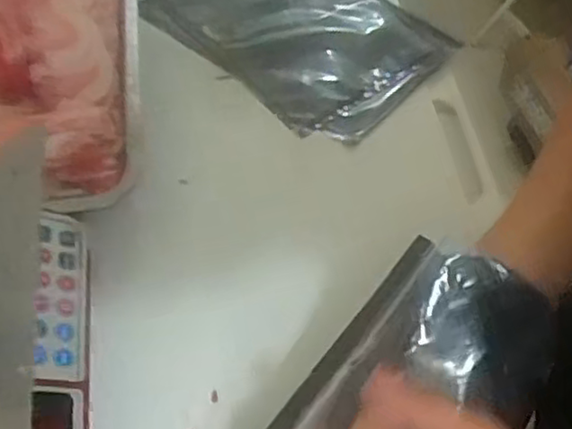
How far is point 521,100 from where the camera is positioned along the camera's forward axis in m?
1.615

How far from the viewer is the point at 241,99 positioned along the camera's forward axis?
2.186ft

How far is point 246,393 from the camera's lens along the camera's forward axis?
19.94 inches

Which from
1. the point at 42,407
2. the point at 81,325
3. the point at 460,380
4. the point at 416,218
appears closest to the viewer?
the point at 460,380

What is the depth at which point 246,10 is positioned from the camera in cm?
70.9

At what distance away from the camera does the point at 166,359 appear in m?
0.507

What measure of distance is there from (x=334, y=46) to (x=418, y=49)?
9.2cm

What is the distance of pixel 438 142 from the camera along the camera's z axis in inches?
27.62

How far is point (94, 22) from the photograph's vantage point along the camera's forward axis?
2.167ft

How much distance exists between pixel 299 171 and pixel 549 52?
1.222m

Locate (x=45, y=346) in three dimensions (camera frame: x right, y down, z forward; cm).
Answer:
(-15.8, 8.8, 46.6)

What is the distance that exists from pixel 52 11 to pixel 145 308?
291mm

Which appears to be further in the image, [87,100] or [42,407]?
[87,100]

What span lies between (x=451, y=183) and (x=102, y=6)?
0.406m

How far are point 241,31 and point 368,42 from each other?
0.131 meters

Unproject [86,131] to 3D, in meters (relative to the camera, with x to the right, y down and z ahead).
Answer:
(-0.168, -0.071, 0.598)

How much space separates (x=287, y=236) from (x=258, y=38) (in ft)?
0.682

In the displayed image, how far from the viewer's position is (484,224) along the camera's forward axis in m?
0.740

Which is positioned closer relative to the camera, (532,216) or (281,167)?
(532,216)

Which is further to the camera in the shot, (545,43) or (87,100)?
(545,43)

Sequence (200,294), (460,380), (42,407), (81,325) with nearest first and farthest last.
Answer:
1. (460,380)
2. (42,407)
3. (81,325)
4. (200,294)

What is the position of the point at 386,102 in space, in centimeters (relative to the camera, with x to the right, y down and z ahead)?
(10.0, -11.2, 65.9)

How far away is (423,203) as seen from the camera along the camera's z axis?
28.55 inches
